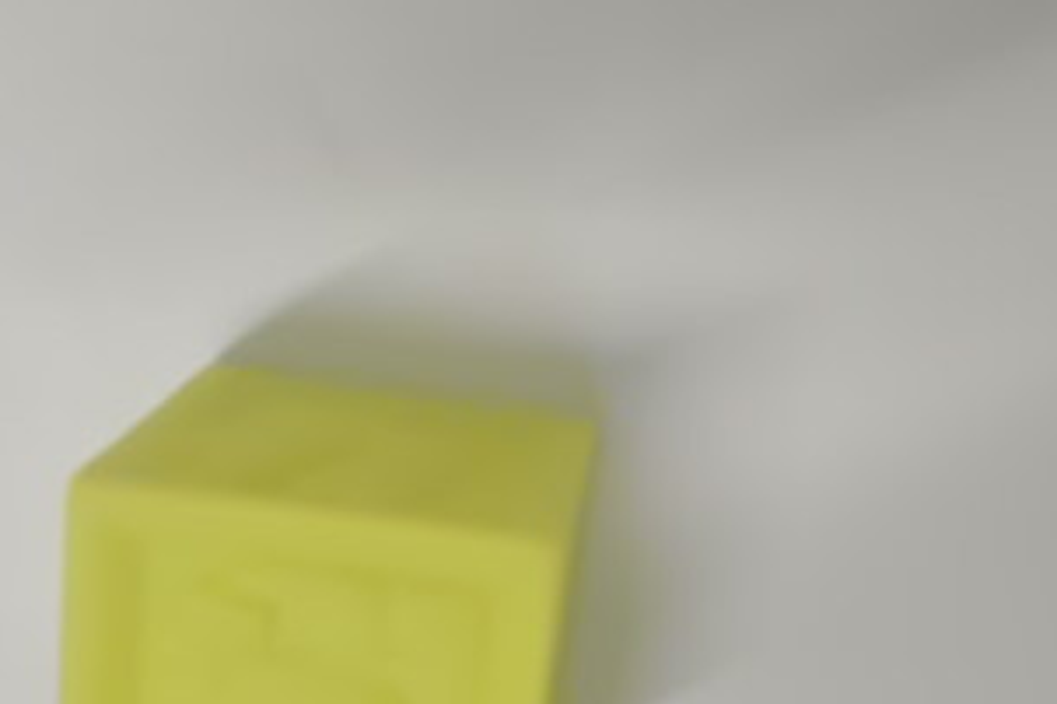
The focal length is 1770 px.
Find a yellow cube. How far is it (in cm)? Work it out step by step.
Position in the image: (320, 576)
Edge pixels: (67, 624), (555, 693)
Size in the image = √((555 − 67)² + (693 − 624)²) = 493 px
True size ≈ 5.7 cm
Distance from the camera = focal length × true size / size in the image = 1770 × 5.7 / 493 = 20.5 cm
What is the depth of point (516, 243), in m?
0.241
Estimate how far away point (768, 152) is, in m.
0.238
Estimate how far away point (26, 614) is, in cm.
25.6
